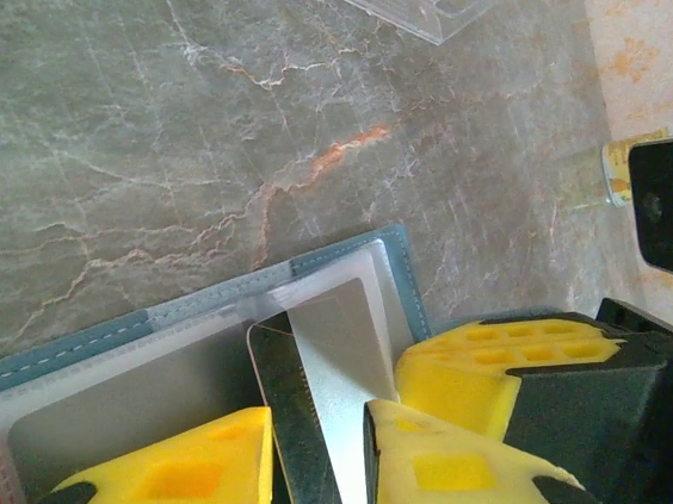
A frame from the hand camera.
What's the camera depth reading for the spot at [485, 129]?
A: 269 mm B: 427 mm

A: 269 mm

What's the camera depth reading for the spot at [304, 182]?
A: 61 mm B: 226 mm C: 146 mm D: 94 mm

C: 146 mm

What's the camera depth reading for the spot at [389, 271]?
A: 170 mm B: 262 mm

A: 170 mm

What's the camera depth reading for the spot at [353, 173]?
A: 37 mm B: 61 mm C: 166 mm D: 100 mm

C: 166 mm

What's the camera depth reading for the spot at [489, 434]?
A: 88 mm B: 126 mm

B: 126 mm

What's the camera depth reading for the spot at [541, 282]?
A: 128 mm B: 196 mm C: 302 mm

C: 302 mm

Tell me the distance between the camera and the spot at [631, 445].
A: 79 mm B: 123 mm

B: 123 mm

